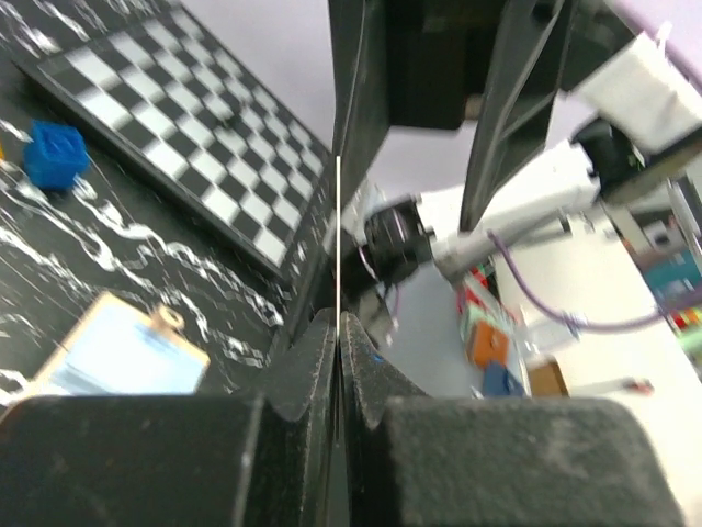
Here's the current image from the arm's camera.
The point at (x=139, y=304) closer than the point at (x=30, y=385)? Write 1 for yes and 0 for no.
Answer: 0
Estimate depth: the point at (x=190, y=92).
Answer: approximately 20.7 inches
Distance between the point at (x=427, y=367) and the point at (x=30, y=385) please
Answer: approximately 19.7 inches
Not the pixel distance, the real one: how far is the point at (x=597, y=74) from the point at (x=631, y=403)?
Answer: approximately 95.8 inches
